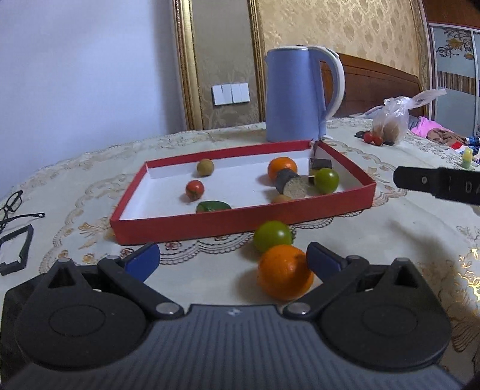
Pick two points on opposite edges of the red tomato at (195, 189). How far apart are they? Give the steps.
Real span: about 2.6 cm
Edge pixels: (186, 194), (203, 185)
Span in the image = sqrt((203 - 186)^2 + (194 - 185)^2) = 19 px
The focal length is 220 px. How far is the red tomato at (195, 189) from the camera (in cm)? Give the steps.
Depth = focal length * real span / span in the image = 220 * 2.6 / 19 = 30.1 cm
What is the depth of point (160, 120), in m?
0.954
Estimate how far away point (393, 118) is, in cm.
42.2
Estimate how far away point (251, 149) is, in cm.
39.0
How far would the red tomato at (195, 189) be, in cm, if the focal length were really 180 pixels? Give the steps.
Depth = focal length * real span / span in the image = 180 * 2.6 / 19 = 24.6 cm
